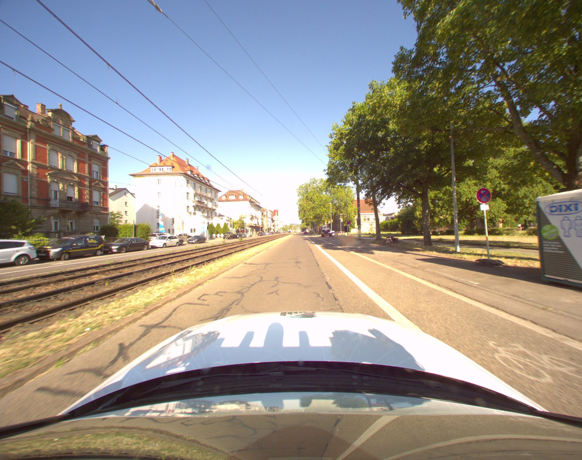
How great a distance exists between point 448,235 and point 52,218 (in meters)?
44.5

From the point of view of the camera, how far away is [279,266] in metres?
9.28

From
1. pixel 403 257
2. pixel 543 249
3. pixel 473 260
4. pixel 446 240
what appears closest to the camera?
pixel 543 249

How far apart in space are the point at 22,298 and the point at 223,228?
65957mm

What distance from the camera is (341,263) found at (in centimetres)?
1012

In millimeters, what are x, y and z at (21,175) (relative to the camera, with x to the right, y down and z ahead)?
(-27846, -5343, 22177)

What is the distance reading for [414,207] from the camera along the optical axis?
88.6ft

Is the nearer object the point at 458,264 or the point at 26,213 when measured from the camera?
the point at 458,264

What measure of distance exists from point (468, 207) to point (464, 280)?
85.6ft

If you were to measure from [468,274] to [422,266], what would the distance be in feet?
5.95

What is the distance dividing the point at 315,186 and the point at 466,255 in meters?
58.9

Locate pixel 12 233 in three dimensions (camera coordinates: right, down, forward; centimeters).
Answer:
(-2376, 40, 1832)

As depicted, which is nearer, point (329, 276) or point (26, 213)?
point (329, 276)

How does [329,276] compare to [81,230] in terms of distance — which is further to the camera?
[81,230]

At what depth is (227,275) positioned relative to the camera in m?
7.65

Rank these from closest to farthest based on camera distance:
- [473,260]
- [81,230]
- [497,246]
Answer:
[473,260] → [497,246] → [81,230]

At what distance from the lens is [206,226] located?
185 feet

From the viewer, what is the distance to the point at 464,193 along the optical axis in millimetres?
23921

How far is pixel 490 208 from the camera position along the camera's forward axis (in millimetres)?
20435

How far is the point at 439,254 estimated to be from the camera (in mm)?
11904

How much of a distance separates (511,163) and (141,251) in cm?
3027

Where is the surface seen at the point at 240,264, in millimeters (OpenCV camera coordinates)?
(-2541, 1632, 10050)

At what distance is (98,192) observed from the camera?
30842mm
